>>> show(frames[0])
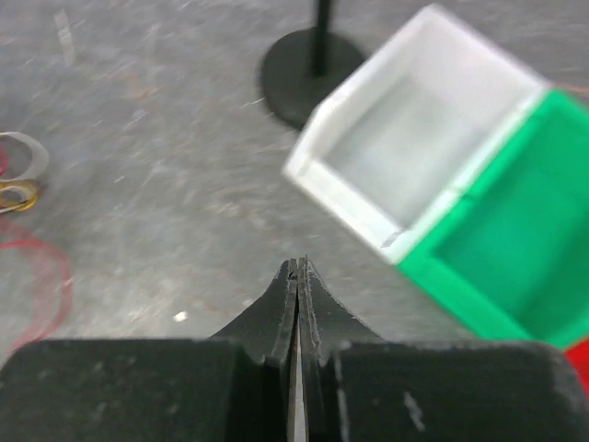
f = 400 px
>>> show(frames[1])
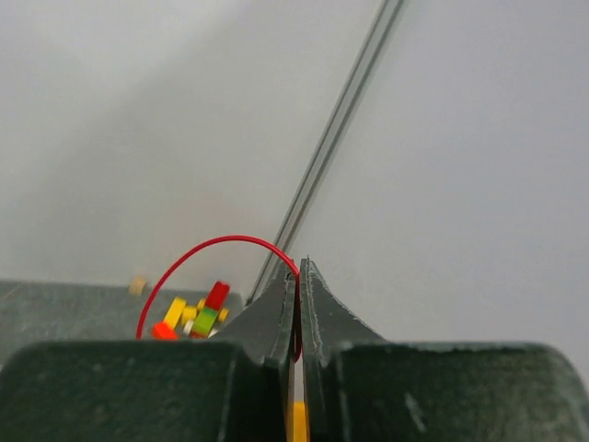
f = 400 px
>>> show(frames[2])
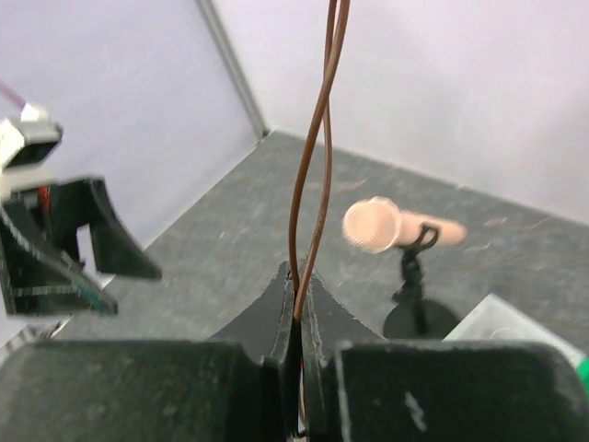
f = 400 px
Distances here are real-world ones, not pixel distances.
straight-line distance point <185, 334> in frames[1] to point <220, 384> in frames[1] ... 78.9 centimetres
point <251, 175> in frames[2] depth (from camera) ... 96.6 centimetres
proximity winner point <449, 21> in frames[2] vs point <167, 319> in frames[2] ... point <449, 21> in frames[2]
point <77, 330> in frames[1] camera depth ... 70.1 centimetres
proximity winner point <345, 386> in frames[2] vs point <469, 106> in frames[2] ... point <345, 386> in frames[2]
